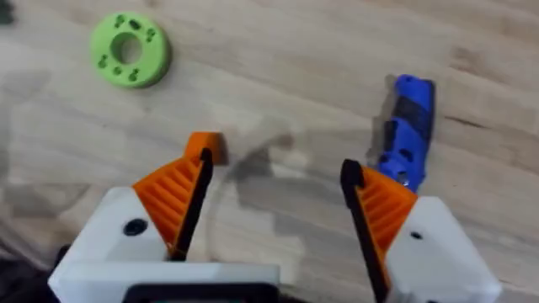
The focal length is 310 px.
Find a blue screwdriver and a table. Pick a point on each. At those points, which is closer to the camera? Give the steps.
Blue screwdriver: pixel (408, 126), depth ≈ 33.7 cm
Table: pixel (286, 50), depth ≈ 37.2 cm
Depths: 33.7 < 37.2
Closer: blue screwdriver
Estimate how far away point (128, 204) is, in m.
0.162
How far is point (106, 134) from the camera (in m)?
0.379
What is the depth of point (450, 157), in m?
0.372
